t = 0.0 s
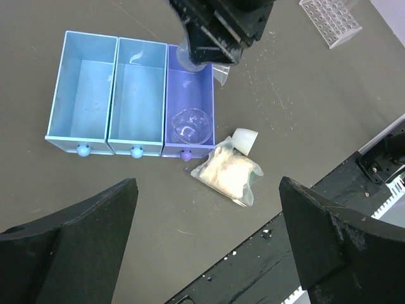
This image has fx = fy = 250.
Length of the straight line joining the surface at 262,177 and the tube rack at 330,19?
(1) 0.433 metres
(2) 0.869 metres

(1)

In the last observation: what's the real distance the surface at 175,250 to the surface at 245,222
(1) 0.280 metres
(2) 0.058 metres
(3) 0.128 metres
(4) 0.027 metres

(3)

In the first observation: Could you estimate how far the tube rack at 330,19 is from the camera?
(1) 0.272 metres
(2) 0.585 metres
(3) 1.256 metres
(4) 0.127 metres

(2)

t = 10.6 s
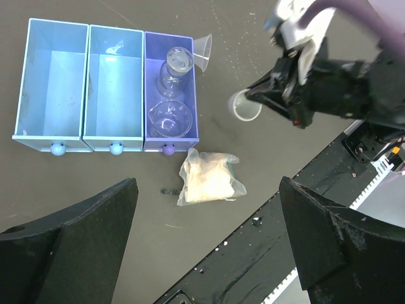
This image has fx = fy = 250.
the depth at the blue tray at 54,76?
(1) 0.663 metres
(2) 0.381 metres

(2)

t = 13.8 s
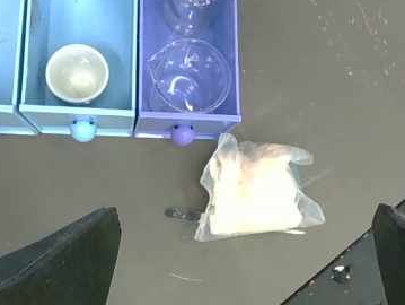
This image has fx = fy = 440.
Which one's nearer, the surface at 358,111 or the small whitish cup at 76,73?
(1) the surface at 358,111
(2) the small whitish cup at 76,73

(2)

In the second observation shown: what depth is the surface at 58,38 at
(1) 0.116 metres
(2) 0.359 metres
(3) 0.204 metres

(2)

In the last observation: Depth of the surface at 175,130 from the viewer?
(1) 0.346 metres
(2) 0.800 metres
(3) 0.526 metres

(1)

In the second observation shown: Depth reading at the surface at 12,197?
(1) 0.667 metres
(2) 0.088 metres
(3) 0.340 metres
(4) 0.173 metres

(3)

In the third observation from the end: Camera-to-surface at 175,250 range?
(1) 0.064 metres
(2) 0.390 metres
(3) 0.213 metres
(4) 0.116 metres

(2)

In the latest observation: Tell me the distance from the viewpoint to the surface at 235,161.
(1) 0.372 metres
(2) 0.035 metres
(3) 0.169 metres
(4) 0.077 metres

(1)

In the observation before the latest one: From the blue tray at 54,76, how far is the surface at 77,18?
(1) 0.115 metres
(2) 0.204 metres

(1)

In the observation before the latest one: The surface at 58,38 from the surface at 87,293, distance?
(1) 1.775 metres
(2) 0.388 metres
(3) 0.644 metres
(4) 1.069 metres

(2)

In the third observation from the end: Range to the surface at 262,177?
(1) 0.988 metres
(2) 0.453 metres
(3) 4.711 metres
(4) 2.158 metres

(2)

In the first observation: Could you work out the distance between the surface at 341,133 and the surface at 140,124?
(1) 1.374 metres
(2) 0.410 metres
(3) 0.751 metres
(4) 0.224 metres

(2)

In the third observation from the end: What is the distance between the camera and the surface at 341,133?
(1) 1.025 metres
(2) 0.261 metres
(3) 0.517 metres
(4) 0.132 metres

(3)

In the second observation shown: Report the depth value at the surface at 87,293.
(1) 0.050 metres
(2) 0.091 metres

(2)

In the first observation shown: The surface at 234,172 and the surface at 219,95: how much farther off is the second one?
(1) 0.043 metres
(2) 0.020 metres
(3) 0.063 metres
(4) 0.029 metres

(3)

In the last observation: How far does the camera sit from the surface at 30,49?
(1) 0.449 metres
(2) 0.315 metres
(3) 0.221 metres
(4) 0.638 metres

(2)

